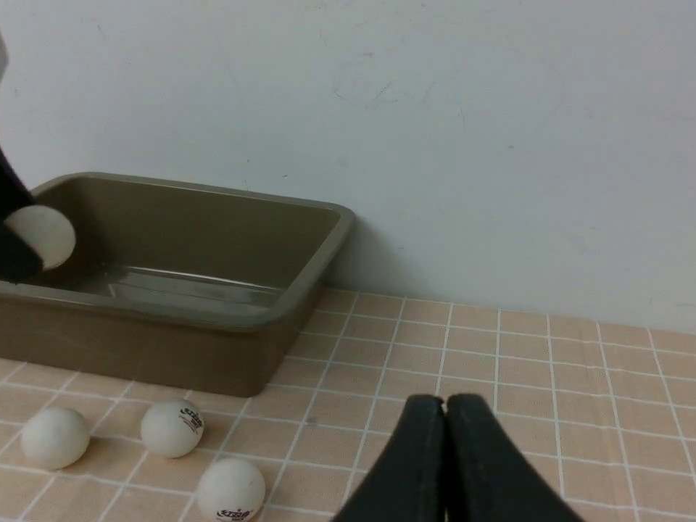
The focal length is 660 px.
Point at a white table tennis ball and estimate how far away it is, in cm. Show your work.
Pixel: (53, 436)
Edge pixels: (41, 410), (68, 465)
Apparent size = √((68 - 41)² + (465 - 410)²) = 61 px
Physical size ≈ 4.0 cm
Distance from the camera = focal length · physical size / apparent size = 660 · 4.0 / 61 = 43.3 cm
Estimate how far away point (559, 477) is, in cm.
46.6
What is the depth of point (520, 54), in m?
0.543
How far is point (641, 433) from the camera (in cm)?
51.3
